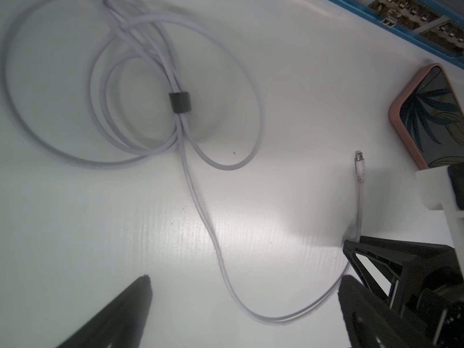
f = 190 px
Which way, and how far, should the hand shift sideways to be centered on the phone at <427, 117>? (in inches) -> 8.1 to the right
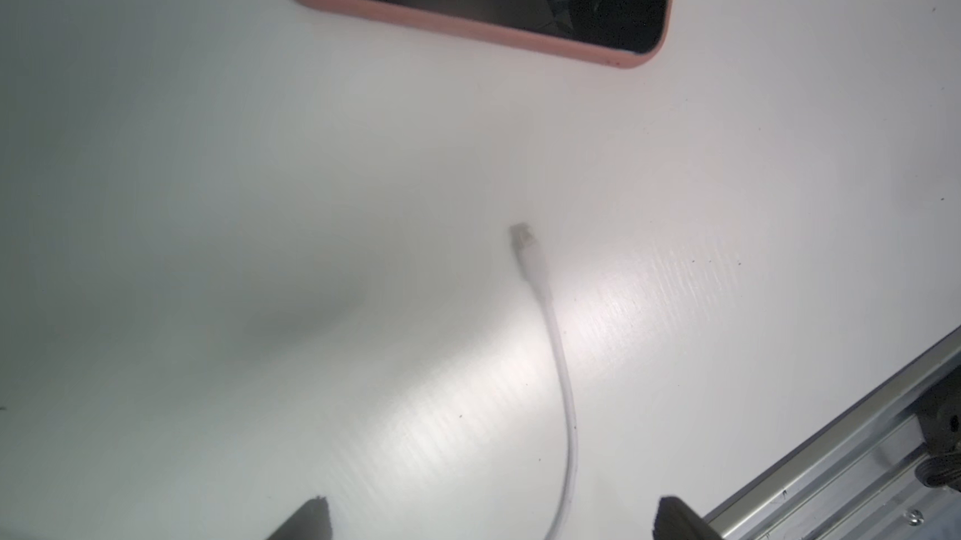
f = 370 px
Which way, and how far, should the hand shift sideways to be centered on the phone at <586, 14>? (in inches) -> 1.4 to the right
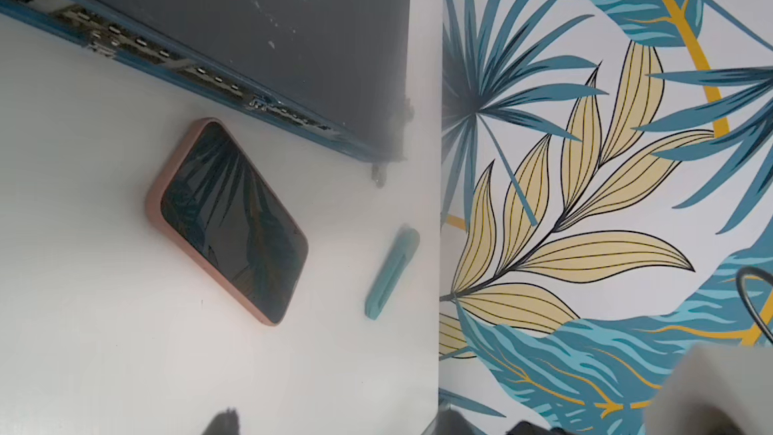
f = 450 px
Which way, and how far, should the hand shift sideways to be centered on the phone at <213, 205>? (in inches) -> 3.0 to the left
